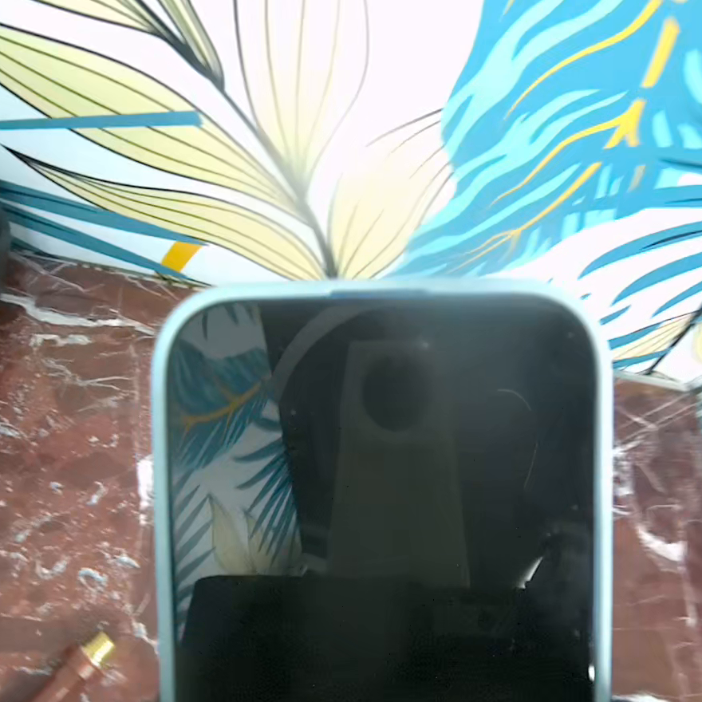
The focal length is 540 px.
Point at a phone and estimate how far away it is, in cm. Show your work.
Location: (290, 369)
Endpoints: (158, 589), (610, 589)
Apparent size = 610 - 158 = 452 px
Physical size ≈ 7.8 cm
Distance from the camera = focal length * physical size / apparent size = 540 * 7.8 / 452 = 9.3 cm
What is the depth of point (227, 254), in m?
0.453
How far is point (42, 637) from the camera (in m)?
0.326
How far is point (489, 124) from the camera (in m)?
0.372
